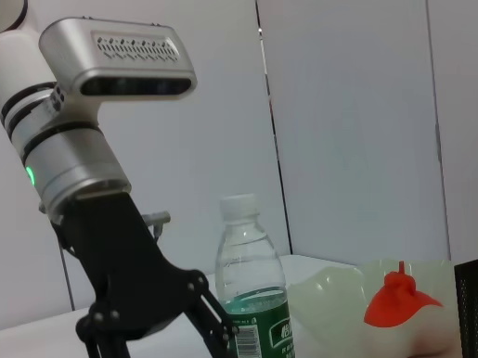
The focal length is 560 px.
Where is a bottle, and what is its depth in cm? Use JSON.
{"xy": [249, 271], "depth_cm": 46.3}
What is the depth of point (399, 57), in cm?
74.7
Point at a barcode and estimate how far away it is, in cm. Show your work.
Position in the image: (247, 338)
Opposite edges: (237, 345), (259, 342)
Size in pixels = √((259 - 237)² + (345 - 342)²) = 22 px
Actual size ≈ 1.9 cm
Distance = focal length · actual size / size in pixels = 560 · 1.9 / 22 = 48.4 cm
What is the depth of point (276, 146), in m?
1.054
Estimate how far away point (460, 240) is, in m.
0.718
